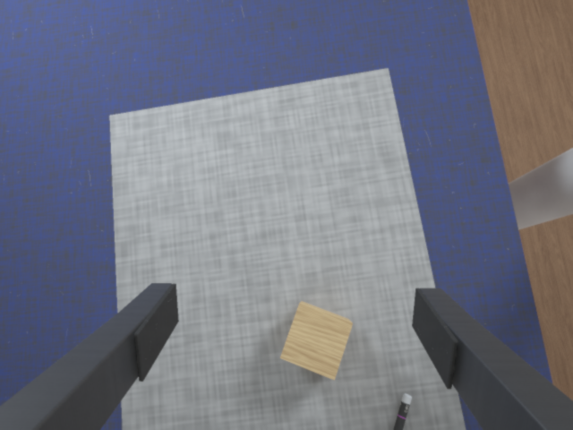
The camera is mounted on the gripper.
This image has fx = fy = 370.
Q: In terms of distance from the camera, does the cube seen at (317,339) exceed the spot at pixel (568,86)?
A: nope
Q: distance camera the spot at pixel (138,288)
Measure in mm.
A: 465 millimetres
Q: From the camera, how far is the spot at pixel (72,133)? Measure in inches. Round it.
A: 20 inches
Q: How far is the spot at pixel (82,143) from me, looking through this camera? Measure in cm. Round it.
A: 51 centimetres
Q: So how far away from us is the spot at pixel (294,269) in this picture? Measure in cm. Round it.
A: 45 centimetres
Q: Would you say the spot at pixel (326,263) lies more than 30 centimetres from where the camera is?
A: yep
